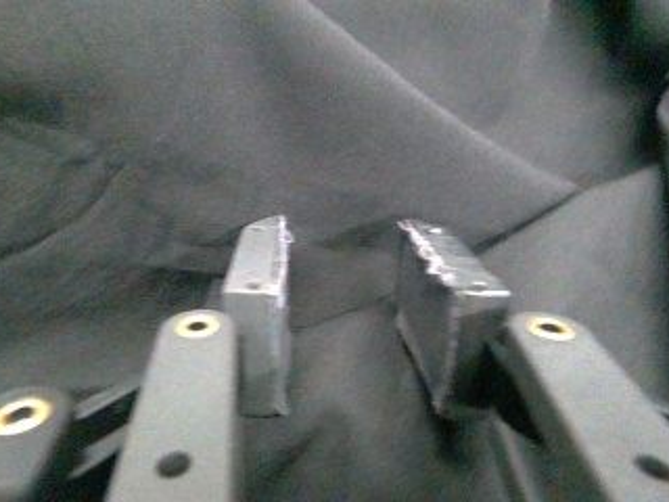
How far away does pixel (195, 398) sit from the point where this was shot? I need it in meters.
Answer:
I'd say 0.060 m.
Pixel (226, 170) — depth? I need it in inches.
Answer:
Pixel (226, 170) sits about 4.8 in away.
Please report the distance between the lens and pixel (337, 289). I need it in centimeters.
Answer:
It's roughly 13.0 cm from the lens.
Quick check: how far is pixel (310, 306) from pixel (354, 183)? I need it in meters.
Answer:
About 0.040 m apart.
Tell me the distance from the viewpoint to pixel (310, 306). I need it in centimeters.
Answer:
I'd say 12.4 cm.
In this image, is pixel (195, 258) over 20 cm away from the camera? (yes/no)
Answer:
No
